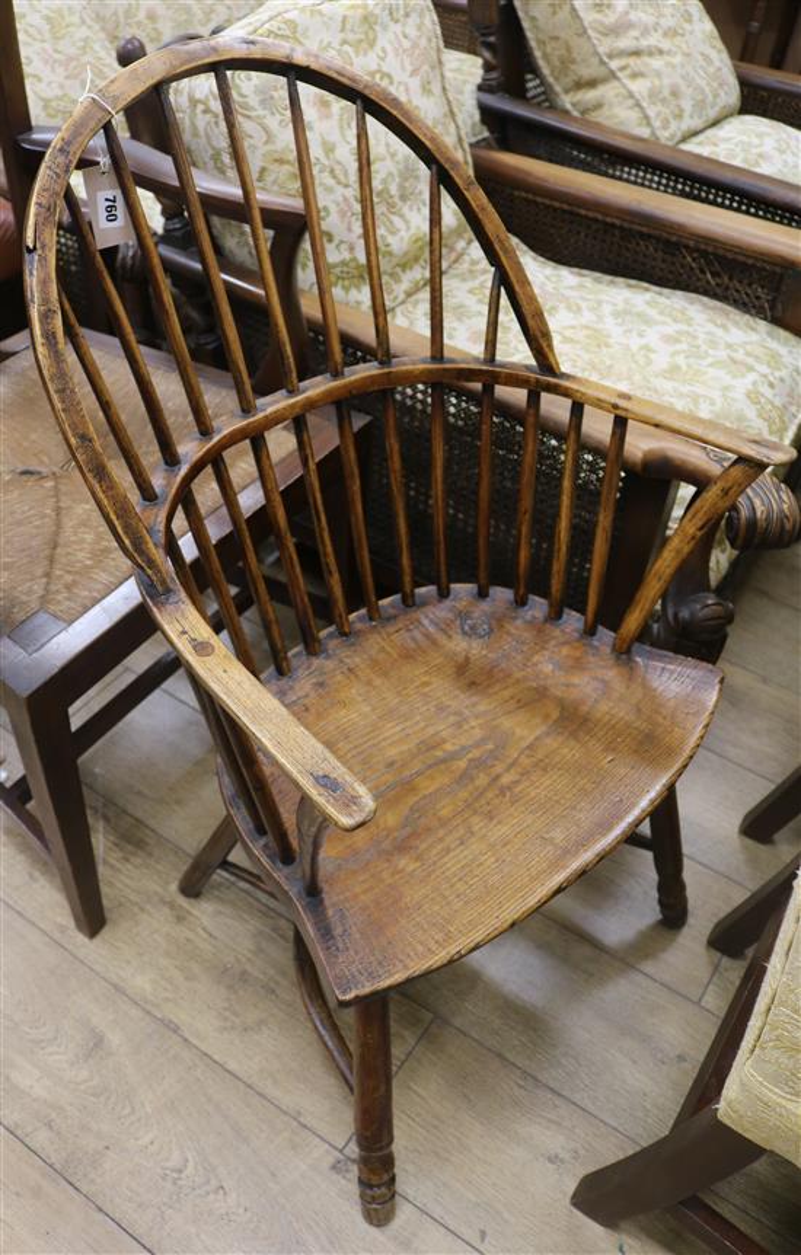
1. Tell me how long the white paper tag at (107, 208) is, end to end. Give it in feet.
That's around 0.2 ft.
2. Tell me how far it is between the white paper tag at (107, 208) and the wooden chair seat at (475, 773). Give it in feet.
~1.9 ft
3. How far is the wooden chair seat at (475, 773) from where the picture was taken, in feet?
Approximately 4.0 ft.
